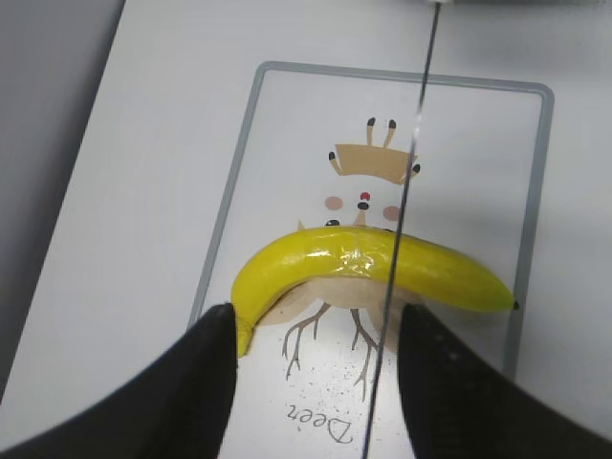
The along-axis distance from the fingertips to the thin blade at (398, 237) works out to 17.6 cm.
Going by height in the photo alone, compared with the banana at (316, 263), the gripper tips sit lower.
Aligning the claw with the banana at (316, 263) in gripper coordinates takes 0.1 cm right and 6.3 cm down.
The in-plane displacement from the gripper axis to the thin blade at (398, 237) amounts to 5.4 cm right and 4.8 cm down.
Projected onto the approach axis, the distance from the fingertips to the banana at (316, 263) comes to 17.0 cm.
